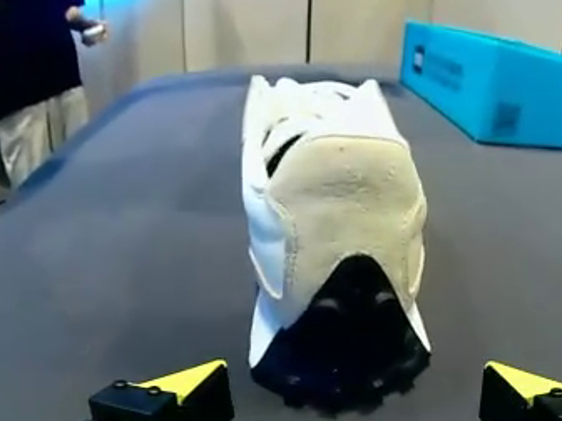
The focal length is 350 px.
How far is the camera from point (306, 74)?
774 millimetres

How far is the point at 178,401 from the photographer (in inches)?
3.33

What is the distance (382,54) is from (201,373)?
6.315ft

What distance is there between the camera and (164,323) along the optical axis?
0.201 meters

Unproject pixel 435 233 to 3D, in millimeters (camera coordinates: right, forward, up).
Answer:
(120, 256, -17)

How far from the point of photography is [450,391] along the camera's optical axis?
145 millimetres

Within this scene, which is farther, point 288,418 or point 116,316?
point 116,316

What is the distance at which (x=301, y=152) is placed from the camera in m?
0.114

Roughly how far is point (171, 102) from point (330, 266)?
616mm

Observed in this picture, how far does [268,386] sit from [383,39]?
74.58 inches

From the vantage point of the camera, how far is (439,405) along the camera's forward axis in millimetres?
140

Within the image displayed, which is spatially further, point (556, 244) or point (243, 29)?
point (243, 29)

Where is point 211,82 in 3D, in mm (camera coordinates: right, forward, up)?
(-166, 754, 287)

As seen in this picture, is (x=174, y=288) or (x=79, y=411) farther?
(x=174, y=288)

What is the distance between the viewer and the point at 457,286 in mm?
206

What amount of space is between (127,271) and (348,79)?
0.634 metres

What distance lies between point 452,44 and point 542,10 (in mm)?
1687

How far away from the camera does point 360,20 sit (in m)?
1.634

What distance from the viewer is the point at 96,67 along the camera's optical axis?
1.745m

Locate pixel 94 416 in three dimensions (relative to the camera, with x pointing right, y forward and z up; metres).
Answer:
(-0.053, 0.072, -0.051)

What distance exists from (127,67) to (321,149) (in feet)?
7.047

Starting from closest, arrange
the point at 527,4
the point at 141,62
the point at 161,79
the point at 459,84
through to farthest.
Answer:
the point at 459,84 → the point at 161,79 → the point at 527,4 → the point at 141,62

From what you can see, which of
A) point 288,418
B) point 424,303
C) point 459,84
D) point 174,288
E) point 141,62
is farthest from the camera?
point 141,62
